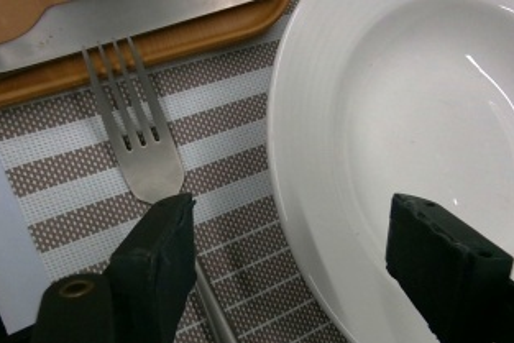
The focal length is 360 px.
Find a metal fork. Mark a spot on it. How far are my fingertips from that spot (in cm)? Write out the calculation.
Where the fingertips would meet: at (288, 223), depth ≈ 11.2 cm
Metal fork: at (143, 145), depth ≈ 14.7 cm
Ahead = object depth − fingertip depth = 14.7 − 11.2 = 3.5 cm
Right of the fingertips ≈ -5.7 cm
Down from the fingertips ≈ -3.0 cm
Straight-line distance = √(ahead² + right² + down²) = √(3.5² + (-5.7)² + (-3.0)²) = 7.3 cm
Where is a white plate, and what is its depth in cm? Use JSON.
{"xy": [439, 102], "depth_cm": 18.2}
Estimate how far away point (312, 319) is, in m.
0.157
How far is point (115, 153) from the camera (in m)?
0.140
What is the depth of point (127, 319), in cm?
7.0
